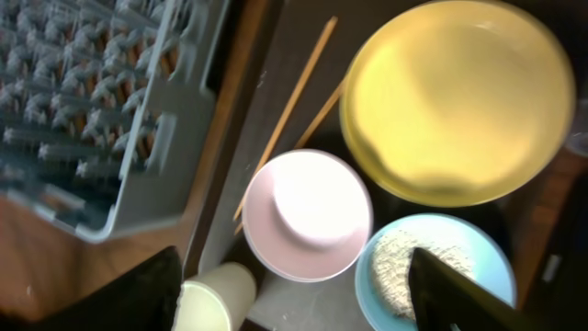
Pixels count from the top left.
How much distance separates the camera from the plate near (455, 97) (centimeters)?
28.0 cm
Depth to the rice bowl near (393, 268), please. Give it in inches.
11.1 in
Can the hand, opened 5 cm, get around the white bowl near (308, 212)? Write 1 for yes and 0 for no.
0
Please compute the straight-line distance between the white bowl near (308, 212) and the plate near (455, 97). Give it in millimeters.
182 mm
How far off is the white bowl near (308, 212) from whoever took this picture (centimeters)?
31.8 cm
